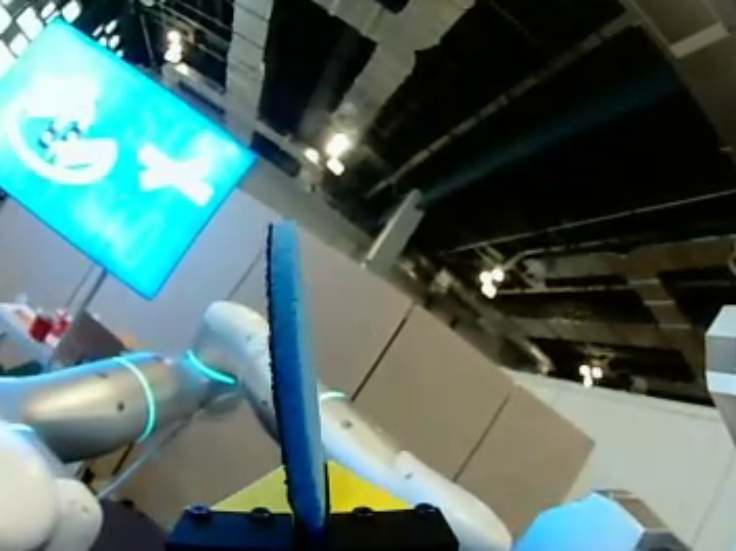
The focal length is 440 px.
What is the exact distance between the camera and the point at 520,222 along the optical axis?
6.527 m

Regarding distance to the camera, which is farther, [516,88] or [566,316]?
[566,316]

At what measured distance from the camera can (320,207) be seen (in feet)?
26.394

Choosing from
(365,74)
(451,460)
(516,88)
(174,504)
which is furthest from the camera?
(365,74)

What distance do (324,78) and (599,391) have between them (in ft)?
18.497

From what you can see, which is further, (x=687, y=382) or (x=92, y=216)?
(x=687, y=382)

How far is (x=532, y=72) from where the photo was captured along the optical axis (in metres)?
4.537

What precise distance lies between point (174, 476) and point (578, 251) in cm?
613.6

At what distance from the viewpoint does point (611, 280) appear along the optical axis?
611.8 centimetres

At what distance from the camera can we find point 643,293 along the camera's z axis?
5.852m

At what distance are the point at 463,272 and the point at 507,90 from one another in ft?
12.795

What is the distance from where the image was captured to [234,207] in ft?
7.232

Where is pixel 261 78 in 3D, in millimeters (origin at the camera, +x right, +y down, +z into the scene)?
(-1704, -3328, 6729)

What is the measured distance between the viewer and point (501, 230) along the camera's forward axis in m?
6.872

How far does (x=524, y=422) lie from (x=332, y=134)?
5982mm

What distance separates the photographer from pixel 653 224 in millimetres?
4896

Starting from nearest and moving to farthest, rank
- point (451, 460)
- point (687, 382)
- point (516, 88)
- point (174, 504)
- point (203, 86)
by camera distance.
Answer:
point (174, 504) < point (451, 460) < point (516, 88) < point (687, 382) < point (203, 86)

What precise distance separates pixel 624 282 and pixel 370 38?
4989mm

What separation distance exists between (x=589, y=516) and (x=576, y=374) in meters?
8.142

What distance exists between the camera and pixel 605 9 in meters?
3.376

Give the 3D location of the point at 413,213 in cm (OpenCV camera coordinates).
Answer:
(77.2, -102.2, 729.2)

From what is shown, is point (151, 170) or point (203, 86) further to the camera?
point (203, 86)

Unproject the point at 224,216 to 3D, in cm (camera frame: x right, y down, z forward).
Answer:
(-73.9, -31.3, 218.6)
